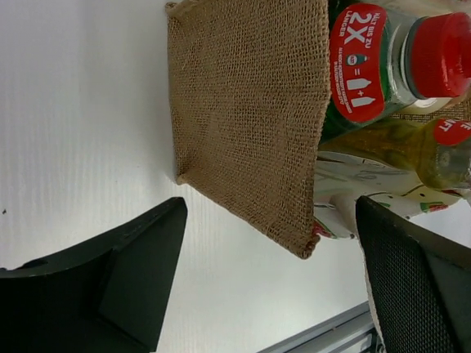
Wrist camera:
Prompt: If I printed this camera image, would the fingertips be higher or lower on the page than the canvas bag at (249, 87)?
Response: lower

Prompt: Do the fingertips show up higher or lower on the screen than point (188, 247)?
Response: higher

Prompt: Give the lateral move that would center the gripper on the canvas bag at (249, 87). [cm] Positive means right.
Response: -1

